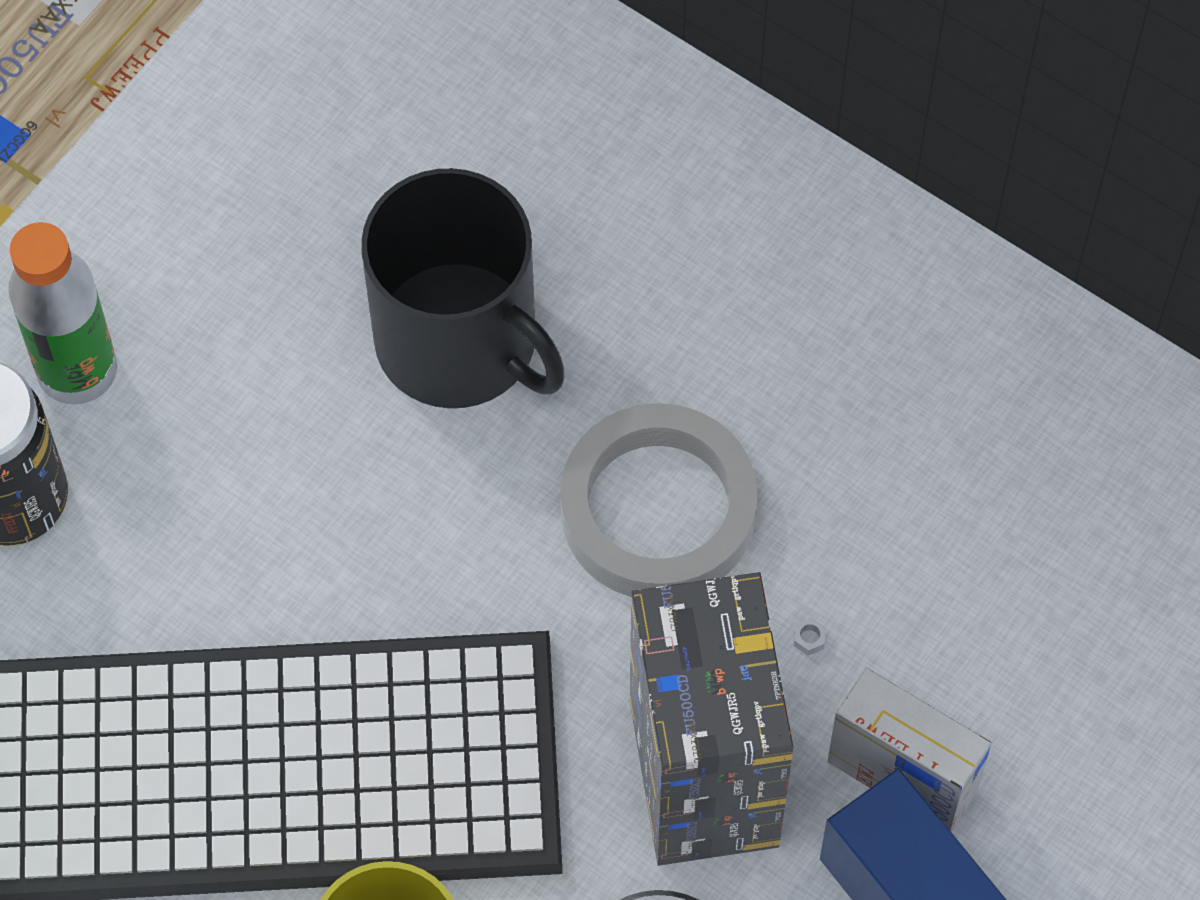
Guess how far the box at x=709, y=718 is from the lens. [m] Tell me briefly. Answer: Around 1.68 meters.
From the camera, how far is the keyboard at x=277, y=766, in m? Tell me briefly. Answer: Somewhere near 1.82 meters.
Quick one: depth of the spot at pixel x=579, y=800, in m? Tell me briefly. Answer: The depth is 1.83 meters.
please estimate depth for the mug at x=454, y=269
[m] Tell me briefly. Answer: It's roughly 1.95 meters from the lens.
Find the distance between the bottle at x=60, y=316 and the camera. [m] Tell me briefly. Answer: Maybe 1.83 meters.
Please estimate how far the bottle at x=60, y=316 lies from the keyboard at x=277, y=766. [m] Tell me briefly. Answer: Around 0.26 meters, point to point.
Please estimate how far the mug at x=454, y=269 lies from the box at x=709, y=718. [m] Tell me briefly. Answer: The distance is about 0.38 meters.
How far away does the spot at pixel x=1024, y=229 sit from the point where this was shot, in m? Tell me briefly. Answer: It's 1.94 meters away.
